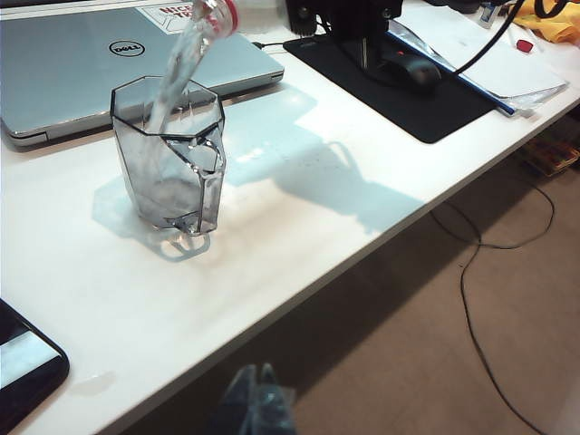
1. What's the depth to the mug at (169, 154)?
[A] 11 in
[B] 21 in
A
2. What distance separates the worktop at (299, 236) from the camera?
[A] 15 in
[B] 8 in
A
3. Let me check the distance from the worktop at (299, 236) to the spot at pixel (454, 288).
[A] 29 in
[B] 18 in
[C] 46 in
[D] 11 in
C
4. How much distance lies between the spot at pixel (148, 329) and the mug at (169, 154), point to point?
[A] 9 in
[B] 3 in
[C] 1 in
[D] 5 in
D
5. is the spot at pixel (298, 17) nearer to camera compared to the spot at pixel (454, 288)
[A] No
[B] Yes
B
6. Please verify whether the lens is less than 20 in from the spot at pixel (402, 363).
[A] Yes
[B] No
B
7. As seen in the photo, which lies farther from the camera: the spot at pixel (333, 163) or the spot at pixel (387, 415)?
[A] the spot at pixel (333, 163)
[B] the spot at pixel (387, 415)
B
